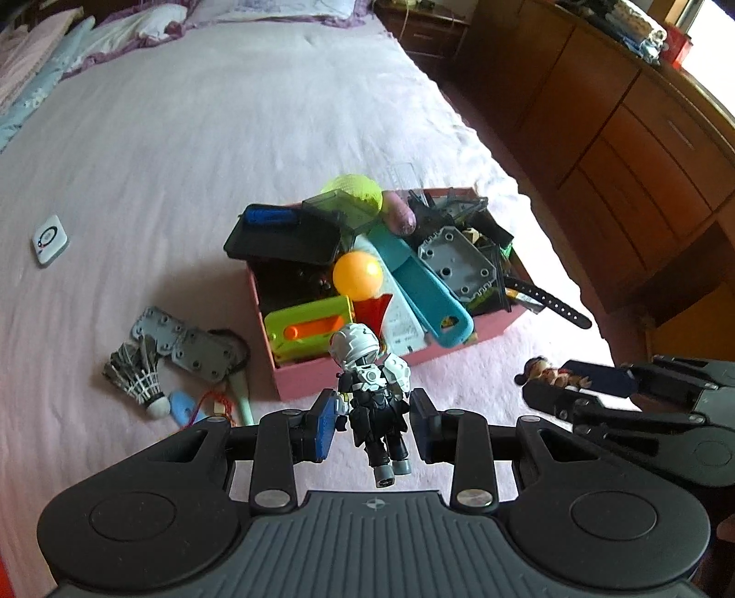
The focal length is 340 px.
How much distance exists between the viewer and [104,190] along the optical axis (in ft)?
1.309

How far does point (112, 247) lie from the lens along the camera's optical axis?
35.8 centimetres

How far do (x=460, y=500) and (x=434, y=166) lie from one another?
0.573 m

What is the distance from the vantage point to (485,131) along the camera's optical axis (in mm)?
1486

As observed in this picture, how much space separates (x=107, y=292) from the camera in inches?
12.93

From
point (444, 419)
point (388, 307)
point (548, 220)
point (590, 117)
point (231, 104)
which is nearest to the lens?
point (444, 419)

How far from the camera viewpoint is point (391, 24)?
42.82 inches

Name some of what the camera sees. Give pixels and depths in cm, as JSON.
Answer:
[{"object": "grey hinge plate", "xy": [184, 343], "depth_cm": 31.4}, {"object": "orange ball", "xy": [357, 273], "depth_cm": 25.9}, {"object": "doll", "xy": [545, 371], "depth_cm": 19.4}, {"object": "pink box", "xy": [306, 379], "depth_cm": 28.2}, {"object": "shuttlecock", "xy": [138, 377], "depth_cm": 26.9}, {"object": "pale green stick", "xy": [241, 396], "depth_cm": 30.9}]

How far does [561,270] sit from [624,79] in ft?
3.169

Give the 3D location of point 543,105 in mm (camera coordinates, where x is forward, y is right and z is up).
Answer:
(1143, 721, 898)

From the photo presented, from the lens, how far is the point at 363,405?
0.138m

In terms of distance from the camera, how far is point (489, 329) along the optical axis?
13.94 inches

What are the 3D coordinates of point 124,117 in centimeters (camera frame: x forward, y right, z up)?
(49.5, -53.8, 42.2)

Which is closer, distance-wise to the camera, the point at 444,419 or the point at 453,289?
the point at 444,419

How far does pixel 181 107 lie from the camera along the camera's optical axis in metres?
0.527

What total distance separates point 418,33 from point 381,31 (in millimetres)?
378

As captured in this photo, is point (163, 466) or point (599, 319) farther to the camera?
point (599, 319)

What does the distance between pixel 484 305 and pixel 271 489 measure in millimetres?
281
